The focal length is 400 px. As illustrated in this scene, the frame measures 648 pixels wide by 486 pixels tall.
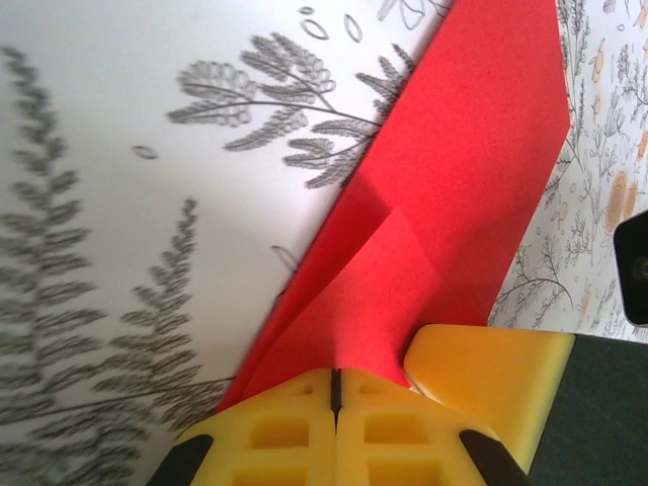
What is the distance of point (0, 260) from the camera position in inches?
1.94

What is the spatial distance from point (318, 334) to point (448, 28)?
8.2 cm

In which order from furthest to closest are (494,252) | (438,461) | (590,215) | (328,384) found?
(590,215) → (494,252) → (328,384) → (438,461)

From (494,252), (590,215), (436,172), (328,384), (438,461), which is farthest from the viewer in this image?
(590,215)

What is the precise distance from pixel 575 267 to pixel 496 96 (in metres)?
0.140

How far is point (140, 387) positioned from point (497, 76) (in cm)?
12.5

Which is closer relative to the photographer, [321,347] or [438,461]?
[438,461]

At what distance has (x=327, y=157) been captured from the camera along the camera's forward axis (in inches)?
3.23

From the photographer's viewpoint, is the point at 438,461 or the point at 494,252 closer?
the point at 438,461

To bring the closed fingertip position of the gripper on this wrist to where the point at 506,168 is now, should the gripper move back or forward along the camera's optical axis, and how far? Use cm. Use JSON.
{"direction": "forward", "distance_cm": 4.1}

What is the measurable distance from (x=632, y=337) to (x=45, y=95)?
502mm

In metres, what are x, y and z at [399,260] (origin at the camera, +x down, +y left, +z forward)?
(0.004, -0.019, 0.103)

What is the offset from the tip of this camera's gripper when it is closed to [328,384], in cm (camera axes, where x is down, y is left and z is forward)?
(-0.5, 0.2, -1.2)

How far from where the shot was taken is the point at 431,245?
0.113 metres

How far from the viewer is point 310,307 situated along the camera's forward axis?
0.281 ft

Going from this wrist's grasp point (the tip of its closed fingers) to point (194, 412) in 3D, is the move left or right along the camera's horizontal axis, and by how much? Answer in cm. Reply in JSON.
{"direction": "left", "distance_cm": 2.6}

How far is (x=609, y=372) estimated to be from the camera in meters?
0.089

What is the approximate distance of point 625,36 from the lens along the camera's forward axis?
0.648ft

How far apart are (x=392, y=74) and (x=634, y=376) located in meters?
0.088

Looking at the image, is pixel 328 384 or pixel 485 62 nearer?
pixel 328 384

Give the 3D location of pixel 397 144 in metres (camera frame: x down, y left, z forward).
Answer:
(-0.024, -0.017, 0.095)

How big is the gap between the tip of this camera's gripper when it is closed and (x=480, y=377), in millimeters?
36

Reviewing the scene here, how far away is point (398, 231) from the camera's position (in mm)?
101

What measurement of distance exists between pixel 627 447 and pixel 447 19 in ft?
0.349

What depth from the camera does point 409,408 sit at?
71 mm

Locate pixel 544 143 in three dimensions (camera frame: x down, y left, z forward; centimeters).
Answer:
(-3.9, -8.5, 15.3)

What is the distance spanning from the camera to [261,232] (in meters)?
0.075
